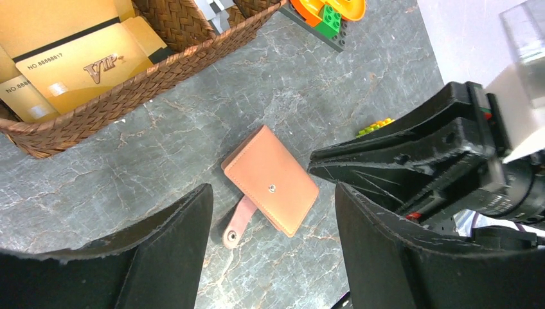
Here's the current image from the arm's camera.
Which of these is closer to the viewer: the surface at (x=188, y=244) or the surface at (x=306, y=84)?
The surface at (x=188, y=244)
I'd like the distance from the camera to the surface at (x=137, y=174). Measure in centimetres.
~25 cm
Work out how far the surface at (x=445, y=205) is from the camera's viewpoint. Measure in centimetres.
~19 cm
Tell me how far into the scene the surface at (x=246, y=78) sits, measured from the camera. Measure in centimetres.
~33 cm
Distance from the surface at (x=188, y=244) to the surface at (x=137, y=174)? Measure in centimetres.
~17 cm
